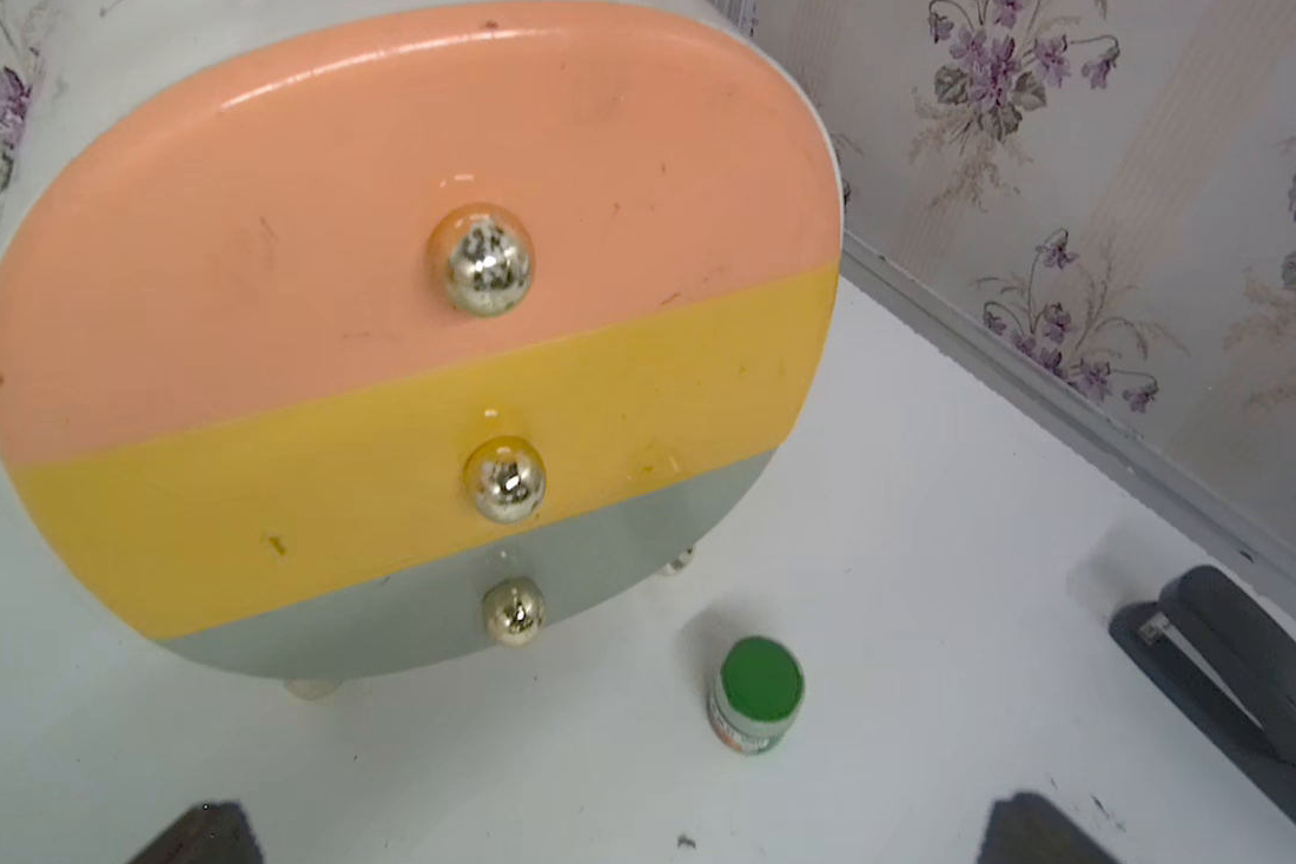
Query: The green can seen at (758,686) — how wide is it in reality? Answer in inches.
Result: Around 1.3 inches.
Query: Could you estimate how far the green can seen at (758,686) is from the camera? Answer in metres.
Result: Around 0.302 metres.
